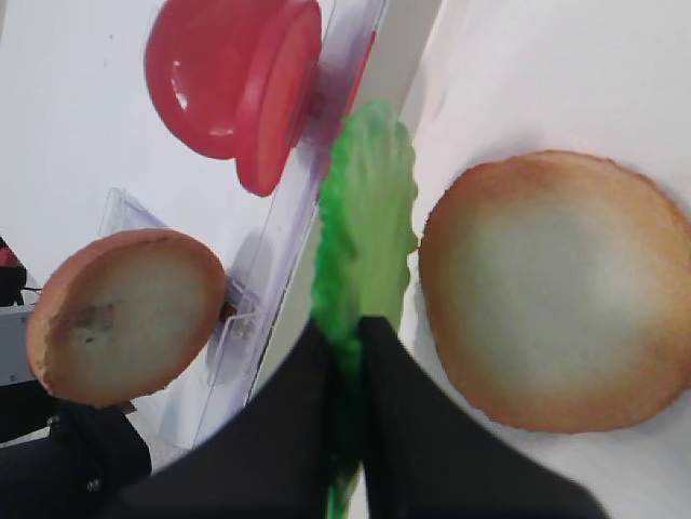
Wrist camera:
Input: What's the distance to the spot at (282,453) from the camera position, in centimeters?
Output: around 7 cm
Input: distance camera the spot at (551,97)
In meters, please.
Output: around 0.19 m
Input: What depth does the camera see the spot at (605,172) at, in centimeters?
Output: around 17 cm
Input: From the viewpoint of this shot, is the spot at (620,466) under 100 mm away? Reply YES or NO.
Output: NO
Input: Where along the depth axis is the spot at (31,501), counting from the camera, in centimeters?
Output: around 33 cm
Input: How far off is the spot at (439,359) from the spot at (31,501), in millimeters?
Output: around 287 mm
